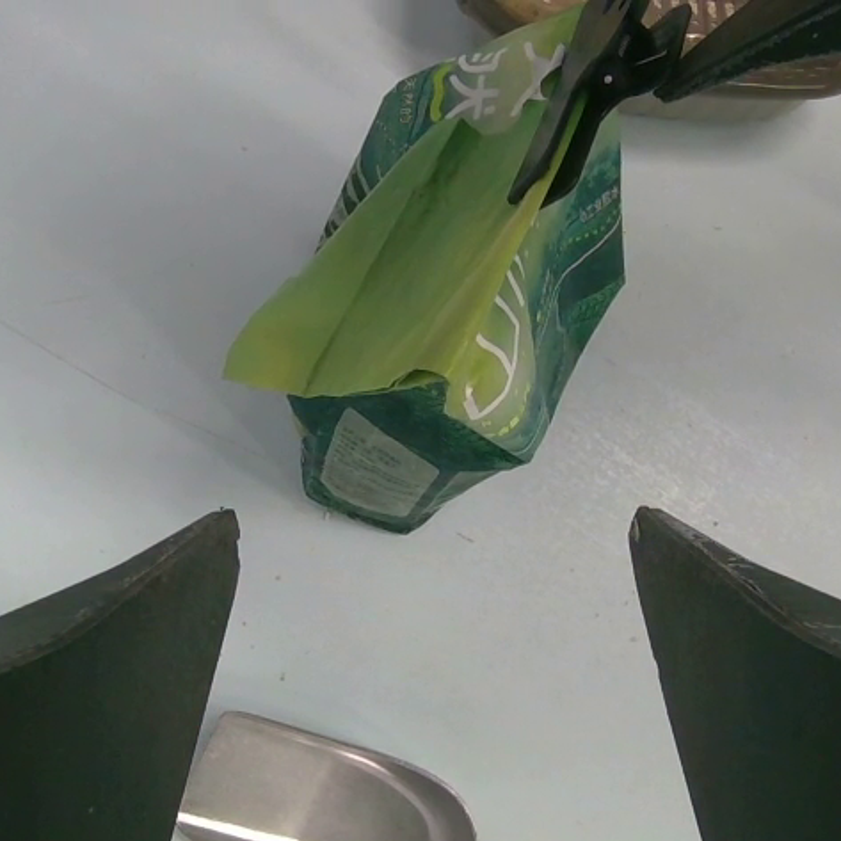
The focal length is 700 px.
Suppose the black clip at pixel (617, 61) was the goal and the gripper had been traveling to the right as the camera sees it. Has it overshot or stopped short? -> Stopped short.
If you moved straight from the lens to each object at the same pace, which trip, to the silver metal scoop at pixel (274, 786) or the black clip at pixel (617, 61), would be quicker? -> The black clip.
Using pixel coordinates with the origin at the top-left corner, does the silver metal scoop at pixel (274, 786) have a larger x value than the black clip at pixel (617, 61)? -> No.
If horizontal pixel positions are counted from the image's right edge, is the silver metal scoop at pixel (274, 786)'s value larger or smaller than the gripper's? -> Larger.
